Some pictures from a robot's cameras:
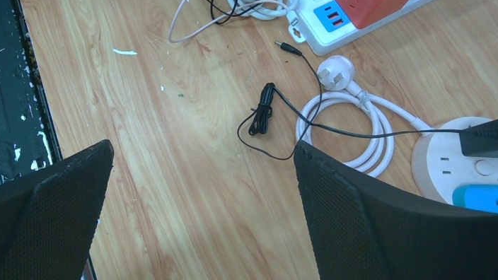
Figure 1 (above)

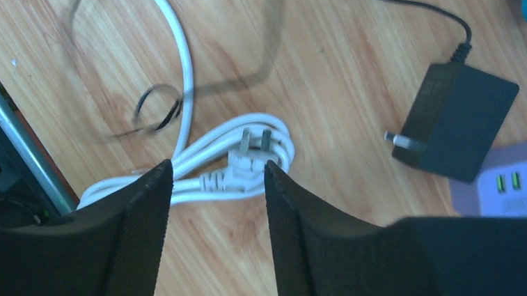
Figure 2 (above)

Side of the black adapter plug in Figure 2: right.
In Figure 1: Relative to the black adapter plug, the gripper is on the left.
